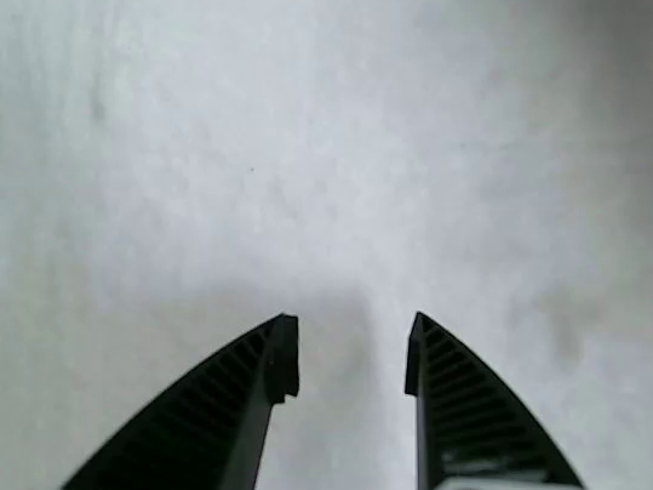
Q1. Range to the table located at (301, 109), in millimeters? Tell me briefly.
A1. 147 millimeters from the camera.

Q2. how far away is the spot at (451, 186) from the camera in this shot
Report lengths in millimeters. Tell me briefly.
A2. About 142 millimeters.

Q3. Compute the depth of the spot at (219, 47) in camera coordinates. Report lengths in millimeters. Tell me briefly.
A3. Estimated at 151 millimeters.

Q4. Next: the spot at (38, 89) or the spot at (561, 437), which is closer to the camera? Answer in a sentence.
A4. It's the spot at (561, 437).

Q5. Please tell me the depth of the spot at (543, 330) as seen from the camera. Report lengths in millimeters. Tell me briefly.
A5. Approximately 136 millimeters.

